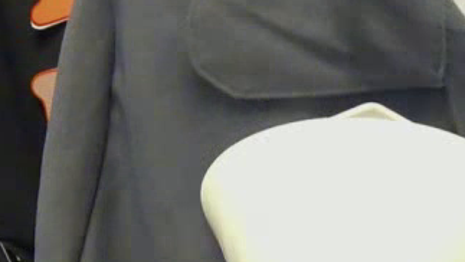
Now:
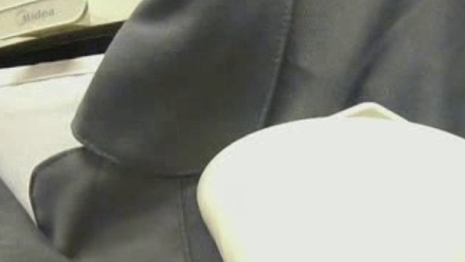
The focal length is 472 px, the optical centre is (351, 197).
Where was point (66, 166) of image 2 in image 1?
out of view
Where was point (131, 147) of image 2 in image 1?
out of view
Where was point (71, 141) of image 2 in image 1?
out of view
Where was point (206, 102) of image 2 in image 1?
out of view
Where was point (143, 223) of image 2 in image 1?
out of view
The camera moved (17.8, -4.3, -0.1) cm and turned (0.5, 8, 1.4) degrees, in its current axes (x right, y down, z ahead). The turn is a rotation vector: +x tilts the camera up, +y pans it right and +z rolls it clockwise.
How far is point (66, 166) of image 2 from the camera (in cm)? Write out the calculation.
In image 1: out of view, so can't triangulate
Estimated depth ~ 15.9 cm
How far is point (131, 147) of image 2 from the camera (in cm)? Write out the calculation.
In image 1: out of view, so can't triangulate
Estimated depth ~ 15.6 cm
